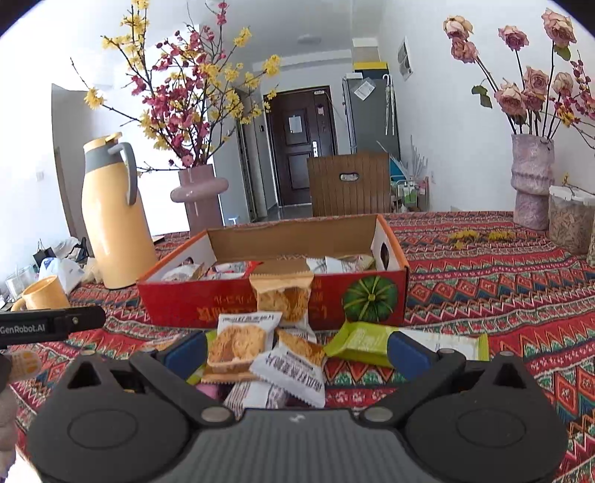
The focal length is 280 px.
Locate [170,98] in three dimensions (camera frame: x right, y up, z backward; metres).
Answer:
(-0.267, 0.356, -0.454)

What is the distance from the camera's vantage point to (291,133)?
4.49m

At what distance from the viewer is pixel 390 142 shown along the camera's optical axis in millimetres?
2773

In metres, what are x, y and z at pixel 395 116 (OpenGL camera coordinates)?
(1.088, 1.694, -2.622)

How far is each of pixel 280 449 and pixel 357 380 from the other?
0.648 ft

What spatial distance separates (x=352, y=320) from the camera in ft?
0.94

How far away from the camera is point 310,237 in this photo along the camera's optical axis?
1.605 ft

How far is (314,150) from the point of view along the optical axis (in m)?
4.58

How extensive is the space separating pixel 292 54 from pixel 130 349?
475.3cm

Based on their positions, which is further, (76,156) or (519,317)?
(76,156)

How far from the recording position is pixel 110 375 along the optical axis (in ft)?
0.20

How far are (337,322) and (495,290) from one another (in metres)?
0.23

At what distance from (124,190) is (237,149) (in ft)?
10.87

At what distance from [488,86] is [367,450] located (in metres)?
1.30

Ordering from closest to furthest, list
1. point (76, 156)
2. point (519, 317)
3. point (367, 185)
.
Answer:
point (519, 317), point (367, 185), point (76, 156)

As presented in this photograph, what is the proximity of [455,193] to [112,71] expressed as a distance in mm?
3997

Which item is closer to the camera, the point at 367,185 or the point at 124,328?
the point at 124,328

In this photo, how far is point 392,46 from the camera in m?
2.00

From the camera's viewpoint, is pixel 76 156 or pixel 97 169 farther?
pixel 76 156

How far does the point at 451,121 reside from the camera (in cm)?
123.4

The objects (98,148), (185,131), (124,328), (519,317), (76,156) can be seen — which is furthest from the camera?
(76,156)

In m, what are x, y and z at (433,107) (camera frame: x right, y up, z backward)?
(0.903, 1.075, -1.463)

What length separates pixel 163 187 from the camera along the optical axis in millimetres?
2750
